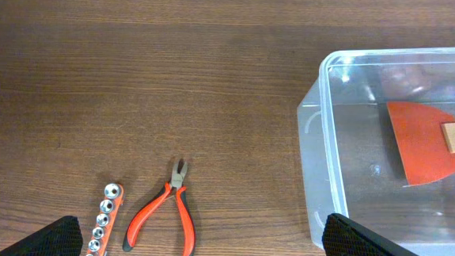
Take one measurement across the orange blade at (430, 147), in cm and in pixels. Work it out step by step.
Physical size: about 8.7 cm
Edge pixels: (419, 104), (439, 179)
Size in the image = sqrt((439 - 419)^2 + (179 - 104)^2) = 78 px
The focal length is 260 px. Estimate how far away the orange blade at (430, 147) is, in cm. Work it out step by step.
Distance from the camera = focal length * physical size / size in the image = 260 * 8.7 / 78 = 29.0 cm
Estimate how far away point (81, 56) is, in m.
0.34
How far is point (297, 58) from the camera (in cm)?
33.4
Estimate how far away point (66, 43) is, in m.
0.34
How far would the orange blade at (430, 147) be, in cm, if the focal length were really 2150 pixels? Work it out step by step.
Distance from the camera = focal length * physical size / size in the image = 2150 * 8.7 / 78 = 239.8 cm
